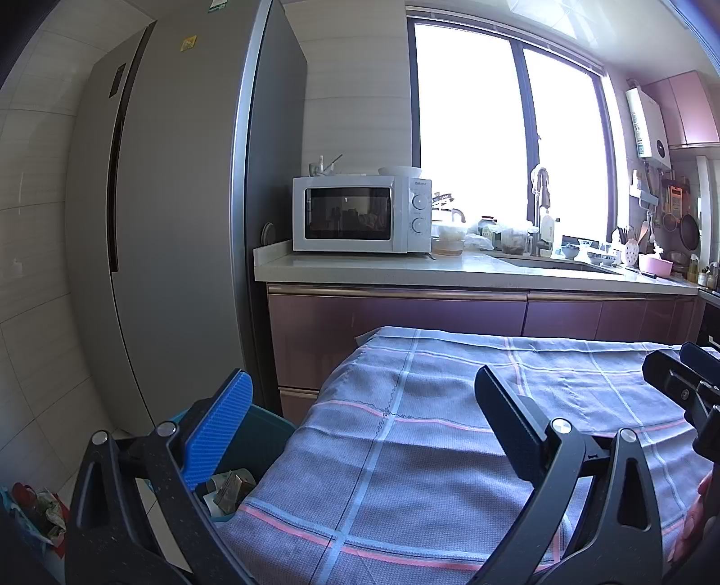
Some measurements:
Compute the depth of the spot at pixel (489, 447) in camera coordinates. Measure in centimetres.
22 centimetres
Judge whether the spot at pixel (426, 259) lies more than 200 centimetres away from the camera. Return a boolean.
False
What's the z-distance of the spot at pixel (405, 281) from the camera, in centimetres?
70 centimetres
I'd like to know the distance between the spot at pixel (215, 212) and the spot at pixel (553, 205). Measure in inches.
65 inches
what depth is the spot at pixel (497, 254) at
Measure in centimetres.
112 centimetres
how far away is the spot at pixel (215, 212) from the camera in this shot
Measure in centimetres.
58 centimetres
